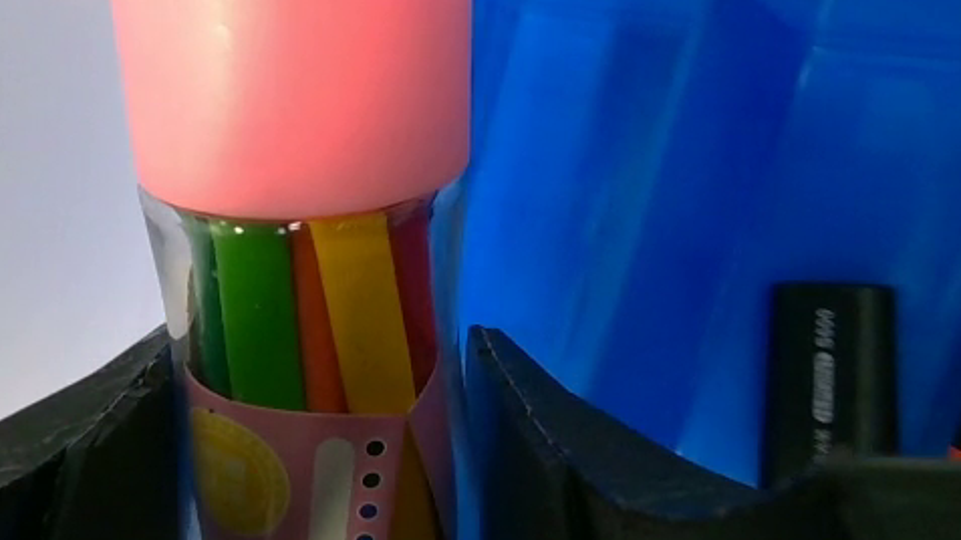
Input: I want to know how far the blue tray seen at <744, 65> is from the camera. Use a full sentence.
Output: The camera sees the blue tray seen at <744, 65> at a depth of 15.8 cm.
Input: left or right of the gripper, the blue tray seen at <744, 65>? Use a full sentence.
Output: To center on the blue tray seen at <744, 65>, the arm must translate right.
